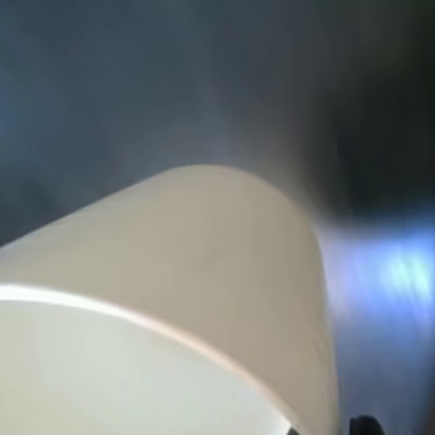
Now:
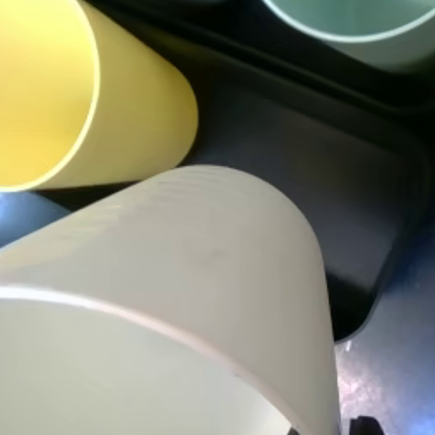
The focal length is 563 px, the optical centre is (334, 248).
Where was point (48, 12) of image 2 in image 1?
out of view
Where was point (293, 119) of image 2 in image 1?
out of view
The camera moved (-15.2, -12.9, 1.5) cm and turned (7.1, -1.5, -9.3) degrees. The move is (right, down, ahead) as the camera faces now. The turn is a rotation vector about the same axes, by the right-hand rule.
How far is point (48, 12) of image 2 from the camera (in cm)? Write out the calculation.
Match in image 1: out of view, so can't triangulate
Depth ≈ 20.0 cm
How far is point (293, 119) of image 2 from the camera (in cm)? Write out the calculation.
Match in image 1: out of view, so can't triangulate
Depth ≈ 23.9 cm
